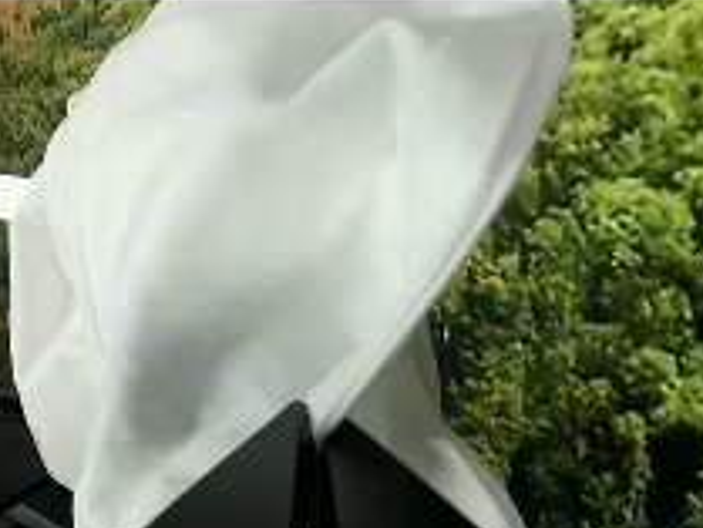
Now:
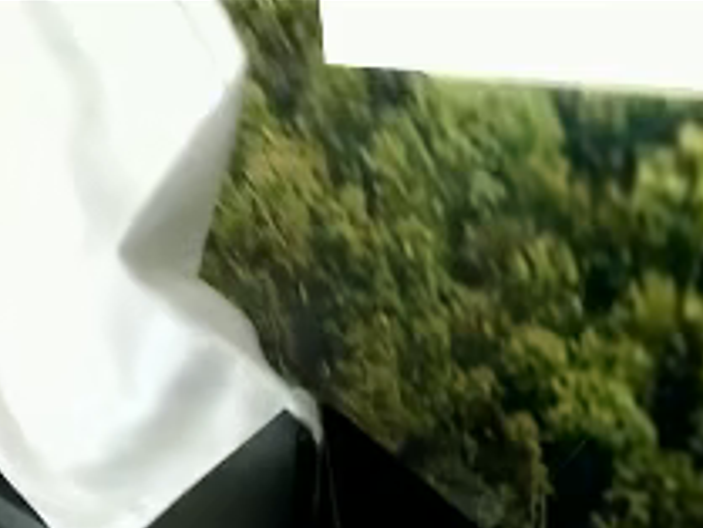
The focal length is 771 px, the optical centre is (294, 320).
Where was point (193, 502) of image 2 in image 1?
on the gripper
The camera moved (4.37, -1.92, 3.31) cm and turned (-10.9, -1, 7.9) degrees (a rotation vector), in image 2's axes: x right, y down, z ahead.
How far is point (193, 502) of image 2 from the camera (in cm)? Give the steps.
In image 1: it moves with the camera, so can't triangulate
Depth by eye ≈ 14.4 cm
